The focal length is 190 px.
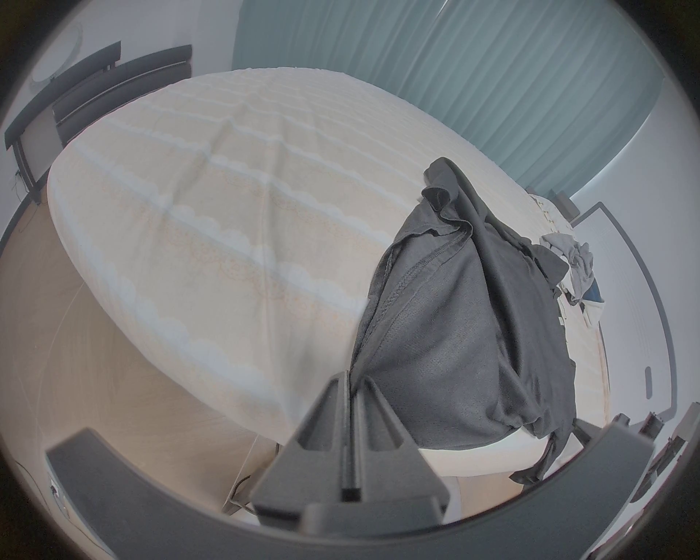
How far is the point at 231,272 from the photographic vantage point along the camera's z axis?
11.6 centimetres

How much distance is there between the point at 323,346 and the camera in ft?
0.38

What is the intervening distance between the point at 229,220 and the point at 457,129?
1.68m

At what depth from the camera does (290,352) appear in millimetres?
107

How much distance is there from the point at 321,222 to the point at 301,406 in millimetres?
139

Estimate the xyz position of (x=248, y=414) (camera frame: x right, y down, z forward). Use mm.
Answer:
(-61, 82, 91)

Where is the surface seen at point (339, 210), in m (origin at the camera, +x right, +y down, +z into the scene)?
(-0.009, -0.065, 0.173)

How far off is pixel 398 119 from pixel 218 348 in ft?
2.18

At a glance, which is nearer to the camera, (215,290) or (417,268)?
(215,290)

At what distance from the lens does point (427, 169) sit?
0.924ft

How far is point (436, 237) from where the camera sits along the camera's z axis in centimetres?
18.7

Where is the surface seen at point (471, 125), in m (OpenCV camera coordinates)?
(0.894, -1.124, 0.989)

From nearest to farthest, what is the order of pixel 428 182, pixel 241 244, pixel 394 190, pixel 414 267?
1. pixel 241 244
2. pixel 414 267
3. pixel 394 190
4. pixel 428 182

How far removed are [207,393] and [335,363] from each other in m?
0.09

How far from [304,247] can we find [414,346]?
0.350 ft

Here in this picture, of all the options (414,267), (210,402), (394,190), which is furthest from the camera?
(394,190)

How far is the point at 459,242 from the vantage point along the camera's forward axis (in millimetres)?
196

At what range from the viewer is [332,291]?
0.13 meters

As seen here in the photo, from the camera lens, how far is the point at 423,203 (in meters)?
0.22

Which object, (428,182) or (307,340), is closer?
(307,340)

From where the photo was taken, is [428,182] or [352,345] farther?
[428,182]

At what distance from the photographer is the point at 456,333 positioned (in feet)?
0.44

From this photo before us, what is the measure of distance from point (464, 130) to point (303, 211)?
64.35 inches
